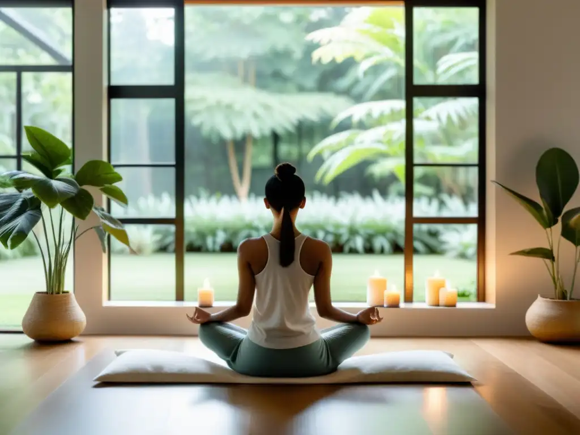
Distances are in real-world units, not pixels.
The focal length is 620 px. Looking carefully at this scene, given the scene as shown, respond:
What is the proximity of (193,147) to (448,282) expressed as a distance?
5.21 metres

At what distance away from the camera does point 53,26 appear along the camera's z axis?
4.00m

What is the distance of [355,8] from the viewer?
27.6ft

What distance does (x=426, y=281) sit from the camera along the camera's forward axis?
3943 mm

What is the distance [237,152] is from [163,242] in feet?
14.3

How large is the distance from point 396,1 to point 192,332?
2.46 m

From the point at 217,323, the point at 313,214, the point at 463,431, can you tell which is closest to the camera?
the point at 463,431

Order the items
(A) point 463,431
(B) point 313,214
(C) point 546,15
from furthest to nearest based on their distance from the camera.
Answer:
1. (B) point 313,214
2. (C) point 546,15
3. (A) point 463,431

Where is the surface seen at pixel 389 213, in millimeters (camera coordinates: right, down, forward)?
(1235, -52, 7684)

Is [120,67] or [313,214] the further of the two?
[313,214]

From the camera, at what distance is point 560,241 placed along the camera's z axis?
12.5 ft

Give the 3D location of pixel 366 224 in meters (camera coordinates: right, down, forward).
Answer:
(0.94, 0.08, 7.60)

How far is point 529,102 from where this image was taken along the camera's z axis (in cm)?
380

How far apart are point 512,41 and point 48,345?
324cm

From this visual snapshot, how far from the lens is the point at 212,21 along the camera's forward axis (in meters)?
8.66

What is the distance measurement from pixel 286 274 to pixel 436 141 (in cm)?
200

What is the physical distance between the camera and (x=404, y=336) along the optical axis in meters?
3.78

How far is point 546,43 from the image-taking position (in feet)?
12.4

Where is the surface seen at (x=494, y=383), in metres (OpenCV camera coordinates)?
(0.88, 0.72, 2.69)

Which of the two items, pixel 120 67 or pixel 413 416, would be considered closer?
pixel 413 416

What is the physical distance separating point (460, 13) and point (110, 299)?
9.58 ft

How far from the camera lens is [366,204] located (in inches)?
309

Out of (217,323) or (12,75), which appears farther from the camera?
(12,75)
